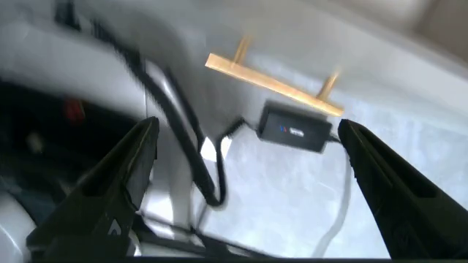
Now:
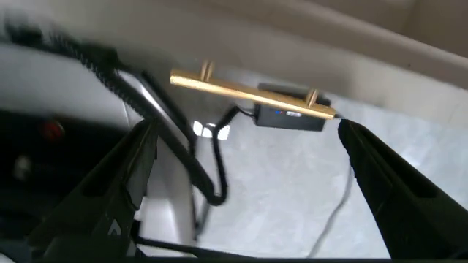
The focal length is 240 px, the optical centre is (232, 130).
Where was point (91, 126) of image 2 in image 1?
[110, 112]
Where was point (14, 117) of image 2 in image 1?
[40, 94]
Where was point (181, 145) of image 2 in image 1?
[190, 143]
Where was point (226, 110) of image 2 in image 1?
[232, 122]
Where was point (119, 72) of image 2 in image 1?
[147, 63]
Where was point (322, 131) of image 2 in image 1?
[322, 154]
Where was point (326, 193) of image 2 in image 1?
[320, 218]
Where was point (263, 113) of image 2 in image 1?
[268, 127]
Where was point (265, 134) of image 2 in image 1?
[267, 149]
